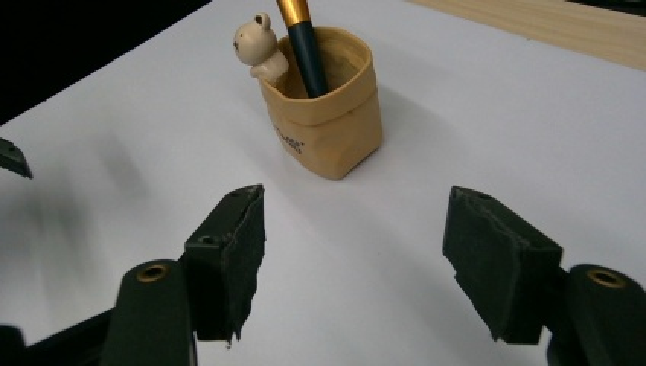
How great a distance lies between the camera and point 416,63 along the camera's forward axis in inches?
11.52

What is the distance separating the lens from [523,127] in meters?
0.23

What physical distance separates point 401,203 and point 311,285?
78 mm

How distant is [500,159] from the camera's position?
0.22 metres

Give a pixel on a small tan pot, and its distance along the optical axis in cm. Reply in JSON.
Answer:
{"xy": [326, 115], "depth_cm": 19.0}

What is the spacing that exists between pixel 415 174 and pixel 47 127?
43.1cm

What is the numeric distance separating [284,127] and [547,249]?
0.578 feet

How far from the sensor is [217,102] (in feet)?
1.09

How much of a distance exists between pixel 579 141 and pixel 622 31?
0.560 feet

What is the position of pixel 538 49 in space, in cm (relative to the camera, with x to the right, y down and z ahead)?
(17.7, -10.9, 26.7)

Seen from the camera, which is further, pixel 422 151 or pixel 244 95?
pixel 244 95

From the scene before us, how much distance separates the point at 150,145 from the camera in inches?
12.74

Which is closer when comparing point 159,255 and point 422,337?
point 422,337

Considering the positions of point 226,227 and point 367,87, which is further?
point 367,87

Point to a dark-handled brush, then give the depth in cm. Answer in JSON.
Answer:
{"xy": [303, 46], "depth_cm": 21.5}

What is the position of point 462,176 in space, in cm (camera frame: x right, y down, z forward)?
(9.2, -0.5, 21.6)

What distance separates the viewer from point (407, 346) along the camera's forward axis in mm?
171

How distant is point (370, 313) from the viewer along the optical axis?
185 mm

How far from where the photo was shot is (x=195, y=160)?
29.3cm
